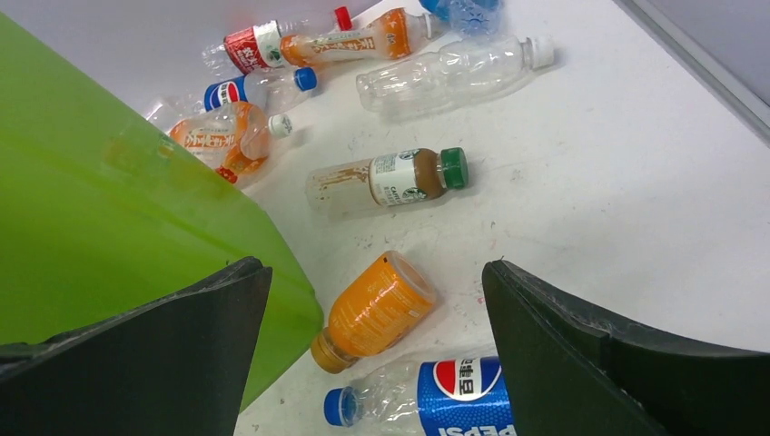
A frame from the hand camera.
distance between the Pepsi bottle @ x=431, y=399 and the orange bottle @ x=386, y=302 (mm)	81
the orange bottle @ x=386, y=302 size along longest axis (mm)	122
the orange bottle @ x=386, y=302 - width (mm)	62
